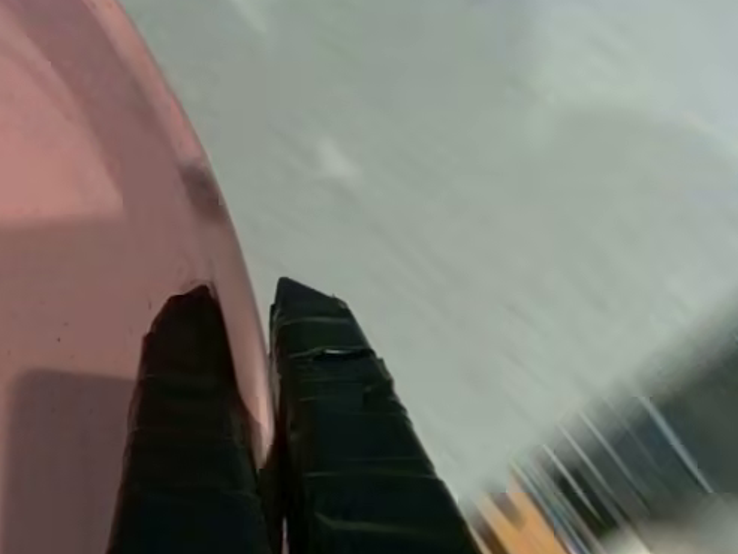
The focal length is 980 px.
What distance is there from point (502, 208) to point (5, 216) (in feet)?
0.460

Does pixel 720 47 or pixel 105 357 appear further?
pixel 720 47

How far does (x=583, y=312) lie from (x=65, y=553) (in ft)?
0.499

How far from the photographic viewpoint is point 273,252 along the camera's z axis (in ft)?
0.826

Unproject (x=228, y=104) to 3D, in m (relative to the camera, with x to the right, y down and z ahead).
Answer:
(-0.037, -0.045, 0.257)

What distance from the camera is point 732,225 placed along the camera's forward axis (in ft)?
0.892

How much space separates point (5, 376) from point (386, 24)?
0.149 m

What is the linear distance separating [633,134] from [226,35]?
10.8 cm

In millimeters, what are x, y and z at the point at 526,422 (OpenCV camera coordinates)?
(38, 37, 255)

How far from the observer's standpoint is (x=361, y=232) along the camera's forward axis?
25.7cm

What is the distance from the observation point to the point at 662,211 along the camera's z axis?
0.270 metres

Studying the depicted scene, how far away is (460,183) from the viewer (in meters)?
0.263

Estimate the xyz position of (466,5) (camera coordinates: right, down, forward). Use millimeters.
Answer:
(23, -70, 272)

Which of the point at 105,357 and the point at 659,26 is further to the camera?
the point at 659,26

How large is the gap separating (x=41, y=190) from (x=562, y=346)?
0.486 ft

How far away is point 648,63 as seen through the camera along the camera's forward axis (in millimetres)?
277

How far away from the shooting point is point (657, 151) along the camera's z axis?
0.273 meters

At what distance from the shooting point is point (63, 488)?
0.519ft

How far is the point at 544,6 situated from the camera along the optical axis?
27.5 cm
